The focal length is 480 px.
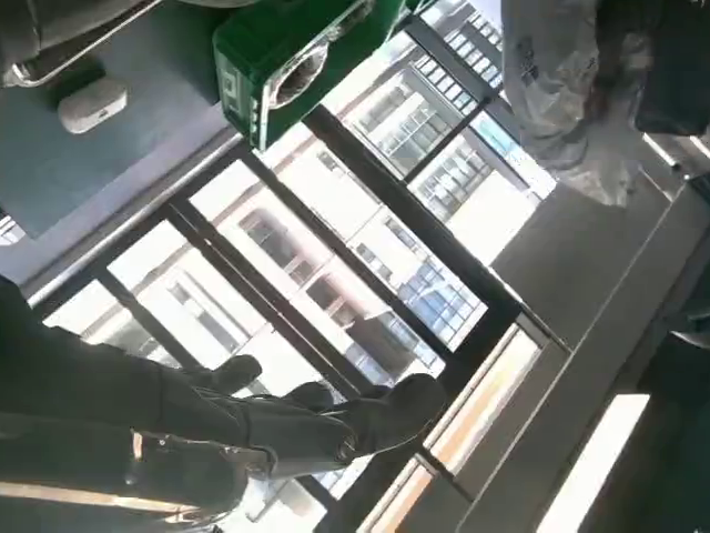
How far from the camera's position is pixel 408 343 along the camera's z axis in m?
3.306

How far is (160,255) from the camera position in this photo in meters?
2.985

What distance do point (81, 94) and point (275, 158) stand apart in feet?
9.513

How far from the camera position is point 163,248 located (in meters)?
3.006

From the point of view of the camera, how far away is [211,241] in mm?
3082

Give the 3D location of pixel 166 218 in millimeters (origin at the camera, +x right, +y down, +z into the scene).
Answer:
(-1238, -318, 3068)

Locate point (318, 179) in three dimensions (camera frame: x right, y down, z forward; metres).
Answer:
(-0.263, -0.620, 3.419)

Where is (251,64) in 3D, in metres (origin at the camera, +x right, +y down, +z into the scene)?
(-0.153, -0.296, 0.694)

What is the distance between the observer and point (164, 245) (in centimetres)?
301.6

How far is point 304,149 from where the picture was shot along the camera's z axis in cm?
346.7

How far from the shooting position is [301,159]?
343.2 centimetres

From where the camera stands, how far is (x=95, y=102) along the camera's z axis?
1.838ft

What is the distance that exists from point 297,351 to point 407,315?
0.801 m

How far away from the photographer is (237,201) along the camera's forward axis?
3.240 m
